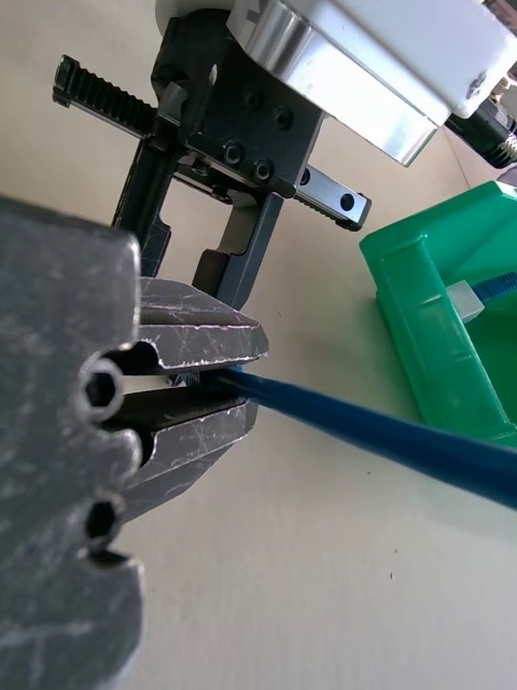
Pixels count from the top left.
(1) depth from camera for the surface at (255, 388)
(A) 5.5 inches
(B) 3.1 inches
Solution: B
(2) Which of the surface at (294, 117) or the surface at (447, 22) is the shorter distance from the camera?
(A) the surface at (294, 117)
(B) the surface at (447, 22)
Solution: B
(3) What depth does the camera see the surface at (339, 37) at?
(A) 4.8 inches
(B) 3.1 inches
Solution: B
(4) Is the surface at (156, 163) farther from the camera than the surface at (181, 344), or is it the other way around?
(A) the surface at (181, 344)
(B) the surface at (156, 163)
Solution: B
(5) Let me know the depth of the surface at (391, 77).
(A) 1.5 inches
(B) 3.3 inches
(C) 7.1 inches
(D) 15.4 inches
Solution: B
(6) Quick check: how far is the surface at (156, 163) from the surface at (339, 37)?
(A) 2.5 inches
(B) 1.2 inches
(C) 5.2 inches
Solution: A
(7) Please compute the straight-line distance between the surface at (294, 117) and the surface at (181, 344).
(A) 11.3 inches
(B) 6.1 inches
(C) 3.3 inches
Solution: C
